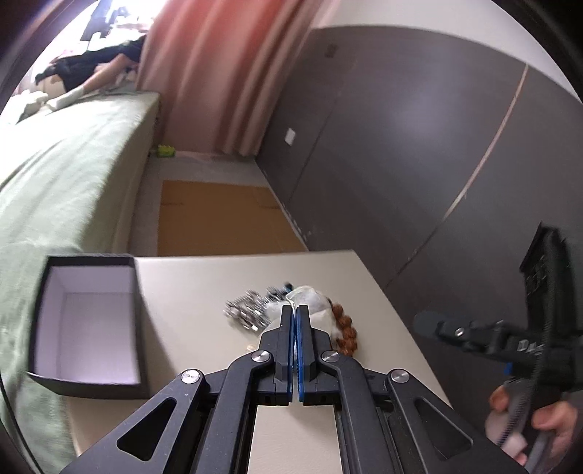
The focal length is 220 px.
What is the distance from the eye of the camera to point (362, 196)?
0.794m

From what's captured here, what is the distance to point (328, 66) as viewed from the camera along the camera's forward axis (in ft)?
2.862

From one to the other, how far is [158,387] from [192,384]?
0.443ft

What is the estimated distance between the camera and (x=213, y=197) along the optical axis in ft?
3.631

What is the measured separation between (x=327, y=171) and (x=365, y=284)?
746 mm

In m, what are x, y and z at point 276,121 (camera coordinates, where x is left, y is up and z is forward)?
(0.116, 0.898, 1.338)

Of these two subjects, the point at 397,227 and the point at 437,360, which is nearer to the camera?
the point at 437,360

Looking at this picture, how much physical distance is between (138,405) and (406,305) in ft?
2.358

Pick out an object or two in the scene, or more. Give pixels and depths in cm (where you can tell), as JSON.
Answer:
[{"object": "person", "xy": [102, 69]}, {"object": "dark grey wall", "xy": [419, 146], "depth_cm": 57.1}, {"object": "small clear plastic bag", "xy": [310, 299]}, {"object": "green bed", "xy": [62, 175]}]

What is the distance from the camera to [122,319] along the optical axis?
16.2cm

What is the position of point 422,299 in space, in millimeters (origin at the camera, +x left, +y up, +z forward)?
(-395, -140, 592)

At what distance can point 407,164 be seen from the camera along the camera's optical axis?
621 mm

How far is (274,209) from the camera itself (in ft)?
4.065

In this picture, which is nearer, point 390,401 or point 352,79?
point 390,401

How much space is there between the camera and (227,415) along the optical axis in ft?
0.162

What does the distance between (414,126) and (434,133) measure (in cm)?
8.2

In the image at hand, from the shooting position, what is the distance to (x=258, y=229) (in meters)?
1.060

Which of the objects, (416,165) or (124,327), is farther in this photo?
(416,165)
